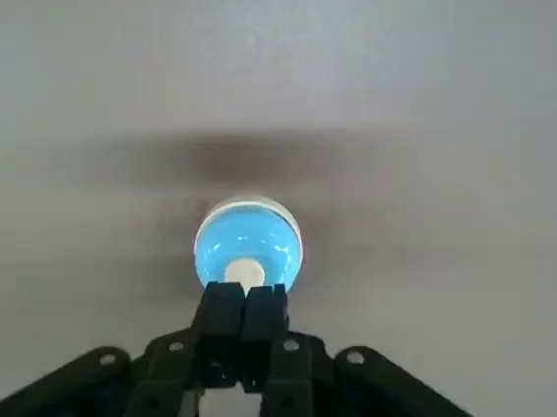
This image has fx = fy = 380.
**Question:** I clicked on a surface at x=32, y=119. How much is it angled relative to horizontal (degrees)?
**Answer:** 0

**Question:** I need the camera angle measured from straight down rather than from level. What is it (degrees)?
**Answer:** 16

